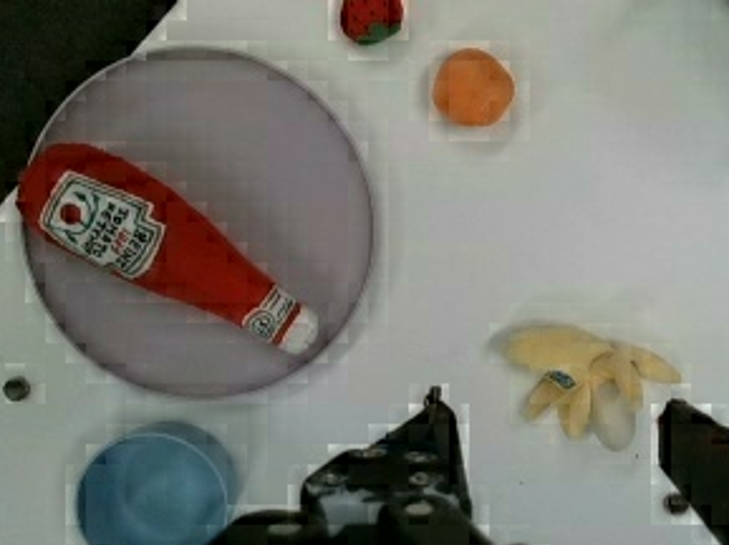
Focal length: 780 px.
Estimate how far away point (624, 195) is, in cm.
58.5
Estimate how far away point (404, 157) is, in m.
0.586
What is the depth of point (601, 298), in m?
0.583
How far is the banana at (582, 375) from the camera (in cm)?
57.9
